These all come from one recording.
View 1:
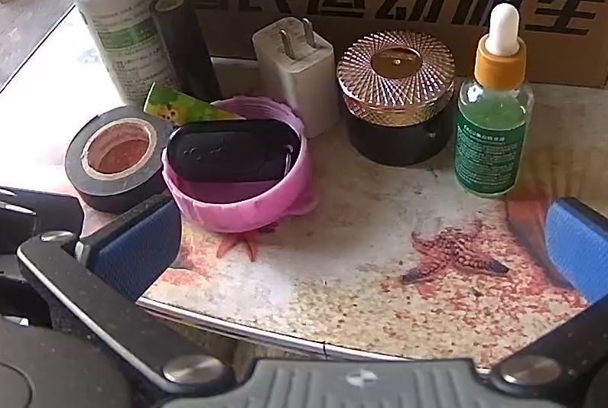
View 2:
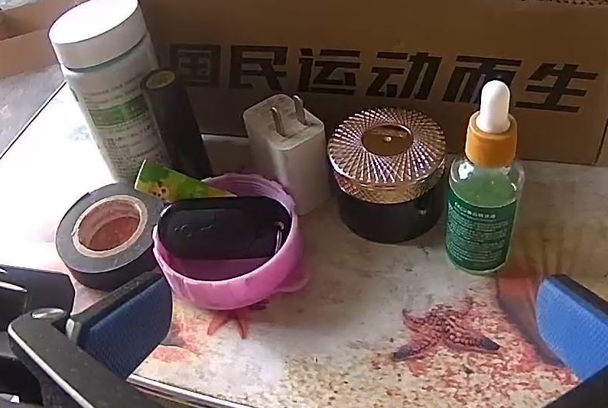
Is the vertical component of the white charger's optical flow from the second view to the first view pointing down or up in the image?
Up

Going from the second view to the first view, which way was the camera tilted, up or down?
Down

